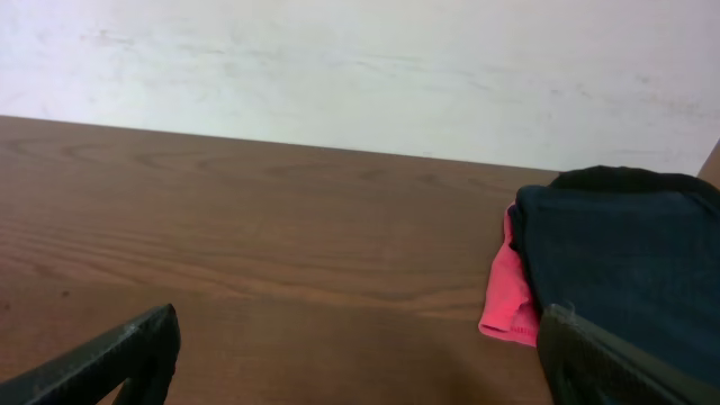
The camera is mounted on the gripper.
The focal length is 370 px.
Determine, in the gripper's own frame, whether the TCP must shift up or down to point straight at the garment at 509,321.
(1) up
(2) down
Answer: (2) down
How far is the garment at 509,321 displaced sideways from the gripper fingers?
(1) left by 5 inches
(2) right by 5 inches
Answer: (2) right by 5 inches
